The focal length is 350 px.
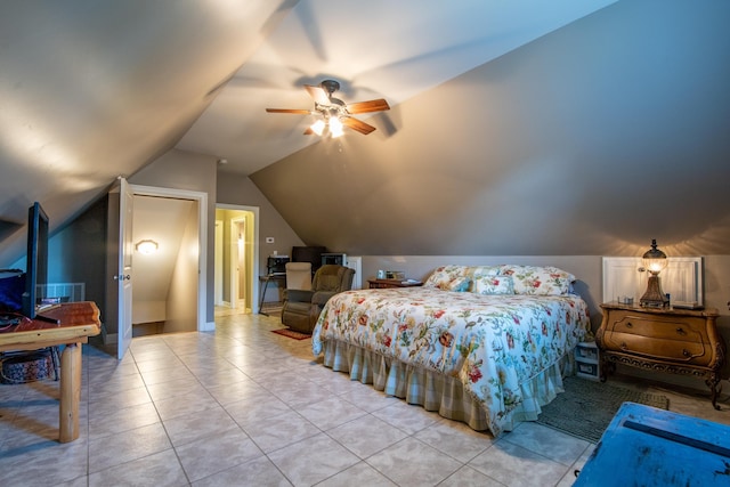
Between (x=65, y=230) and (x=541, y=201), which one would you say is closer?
(x=541, y=201)

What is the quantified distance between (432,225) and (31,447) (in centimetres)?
418

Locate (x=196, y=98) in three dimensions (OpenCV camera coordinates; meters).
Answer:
(-1.40, -1.21, 2.94)

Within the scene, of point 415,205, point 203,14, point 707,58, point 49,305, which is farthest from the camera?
point 415,205

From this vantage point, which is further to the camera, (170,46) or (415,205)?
(415,205)

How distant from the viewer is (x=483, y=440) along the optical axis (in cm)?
216

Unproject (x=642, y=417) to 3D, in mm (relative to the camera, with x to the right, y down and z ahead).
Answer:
(762, 479, 968)

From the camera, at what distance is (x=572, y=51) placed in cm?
241

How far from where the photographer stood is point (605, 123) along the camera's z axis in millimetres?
2674

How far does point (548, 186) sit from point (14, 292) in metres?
4.30

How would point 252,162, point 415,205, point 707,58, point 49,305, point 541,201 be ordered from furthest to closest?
point 252,162, point 415,205, point 541,201, point 49,305, point 707,58

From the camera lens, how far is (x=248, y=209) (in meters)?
6.54

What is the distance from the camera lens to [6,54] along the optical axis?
103 cm

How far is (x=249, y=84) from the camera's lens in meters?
3.09

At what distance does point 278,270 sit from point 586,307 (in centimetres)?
514

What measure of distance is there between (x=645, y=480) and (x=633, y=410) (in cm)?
39

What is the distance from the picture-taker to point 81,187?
10.8 ft

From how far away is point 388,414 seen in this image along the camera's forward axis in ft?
8.31

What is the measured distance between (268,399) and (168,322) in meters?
4.62

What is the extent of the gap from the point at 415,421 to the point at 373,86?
8.96ft

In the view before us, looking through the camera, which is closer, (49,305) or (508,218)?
(49,305)

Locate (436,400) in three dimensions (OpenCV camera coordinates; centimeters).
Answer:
(52, 116, 260)

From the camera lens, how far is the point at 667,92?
232cm
